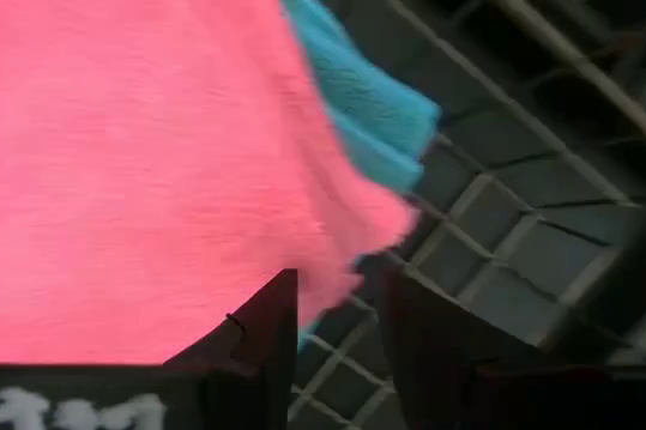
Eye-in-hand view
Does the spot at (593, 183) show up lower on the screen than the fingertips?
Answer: No
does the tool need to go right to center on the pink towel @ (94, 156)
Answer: No
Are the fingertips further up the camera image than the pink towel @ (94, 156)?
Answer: No
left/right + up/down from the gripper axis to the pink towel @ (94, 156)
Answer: Left by 2.8 inches, then up by 1.3 inches
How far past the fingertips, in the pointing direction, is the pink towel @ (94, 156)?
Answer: 0.7 inches
